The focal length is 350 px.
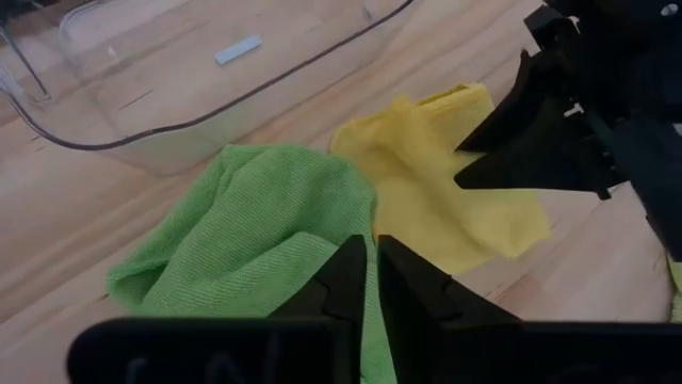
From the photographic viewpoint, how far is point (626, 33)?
0.14 metres

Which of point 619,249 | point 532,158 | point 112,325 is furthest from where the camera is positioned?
point 619,249

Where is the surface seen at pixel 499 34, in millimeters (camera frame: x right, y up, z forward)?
(154, 159, 338)

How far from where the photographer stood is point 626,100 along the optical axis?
0.15m

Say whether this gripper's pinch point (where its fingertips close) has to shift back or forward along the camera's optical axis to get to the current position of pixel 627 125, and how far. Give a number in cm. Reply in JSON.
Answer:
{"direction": "forward", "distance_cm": 2.8}

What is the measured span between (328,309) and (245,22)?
285mm

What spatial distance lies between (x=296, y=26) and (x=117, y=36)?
13.7 cm

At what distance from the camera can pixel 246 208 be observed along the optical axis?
0.23 meters

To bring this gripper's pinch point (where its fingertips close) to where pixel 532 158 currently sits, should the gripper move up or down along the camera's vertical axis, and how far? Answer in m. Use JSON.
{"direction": "up", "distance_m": 0.039}

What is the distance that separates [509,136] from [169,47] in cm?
25.7

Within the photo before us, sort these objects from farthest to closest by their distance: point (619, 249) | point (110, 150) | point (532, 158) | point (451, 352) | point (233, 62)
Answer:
point (619, 249) → point (233, 62) → point (110, 150) → point (532, 158) → point (451, 352)

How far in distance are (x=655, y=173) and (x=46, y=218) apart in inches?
12.95

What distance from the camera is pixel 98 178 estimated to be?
239 mm

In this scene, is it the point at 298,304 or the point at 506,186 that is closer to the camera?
the point at 298,304

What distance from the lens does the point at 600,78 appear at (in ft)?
0.54

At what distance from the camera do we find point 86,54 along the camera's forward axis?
0.25 m

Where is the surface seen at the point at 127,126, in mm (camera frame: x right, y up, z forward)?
(-157, 50, 249)

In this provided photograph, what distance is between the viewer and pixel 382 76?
302 millimetres

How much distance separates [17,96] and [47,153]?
45 millimetres

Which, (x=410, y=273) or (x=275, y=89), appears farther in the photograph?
(x=275, y=89)

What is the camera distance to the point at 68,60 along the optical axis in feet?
0.81

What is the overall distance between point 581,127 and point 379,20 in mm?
207

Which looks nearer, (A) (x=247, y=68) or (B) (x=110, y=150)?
(B) (x=110, y=150)

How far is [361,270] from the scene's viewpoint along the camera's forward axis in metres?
0.08

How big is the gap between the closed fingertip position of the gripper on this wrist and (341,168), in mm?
149

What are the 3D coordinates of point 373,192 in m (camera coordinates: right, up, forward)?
(0.022, 0.002, 0.253)

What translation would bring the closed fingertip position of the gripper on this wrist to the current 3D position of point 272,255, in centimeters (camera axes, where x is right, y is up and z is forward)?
(-5.5, -1.9, 10.8)
